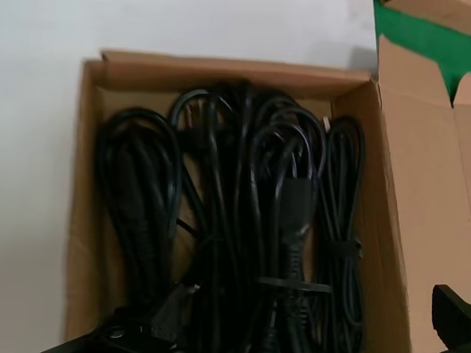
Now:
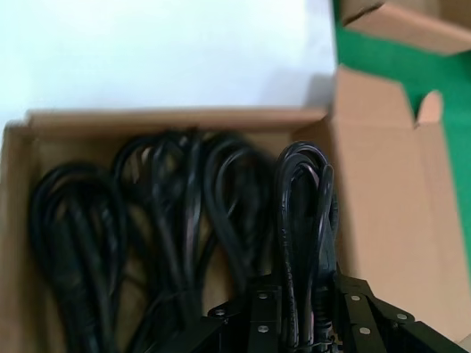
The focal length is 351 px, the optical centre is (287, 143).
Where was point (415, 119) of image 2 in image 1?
[451, 99]
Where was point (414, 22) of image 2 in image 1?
out of view
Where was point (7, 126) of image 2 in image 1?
[83, 60]
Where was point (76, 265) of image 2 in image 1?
[139, 197]
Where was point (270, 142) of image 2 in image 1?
[313, 107]
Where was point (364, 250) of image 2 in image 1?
[405, 214]
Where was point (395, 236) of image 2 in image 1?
[433, 207]
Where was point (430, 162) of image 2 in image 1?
[465, 143]
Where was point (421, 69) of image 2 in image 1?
[457, 51]
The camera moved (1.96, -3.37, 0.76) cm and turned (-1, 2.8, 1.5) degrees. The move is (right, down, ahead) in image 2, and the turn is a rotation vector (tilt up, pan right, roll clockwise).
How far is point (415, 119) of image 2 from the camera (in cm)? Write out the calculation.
Same point in image 1: (451, 99)
Lens distortion: small
With the camera's turn undone = (451, 99) rotated by (1, -2.8, -1.5) degrees = (430, 90)
Disparity in y = 90 − 119 = -29 px
Pixels from centre = 90 − 143 = -53 px
Depth = (focal length × move down − pixels from centre × move ahead) ÷ disparity = (351 × (-3.37) − (-53) × 0.76) ÷ (-29) = (-1182.87 − (-40.28)) ÷ (-29) = -1142.59 ÷ (-29) = 39.4 cm
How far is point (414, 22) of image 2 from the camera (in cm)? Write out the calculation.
Same point in image 1: out of view, so can't triangulate
Depth by eye ≈ 34.0 cm
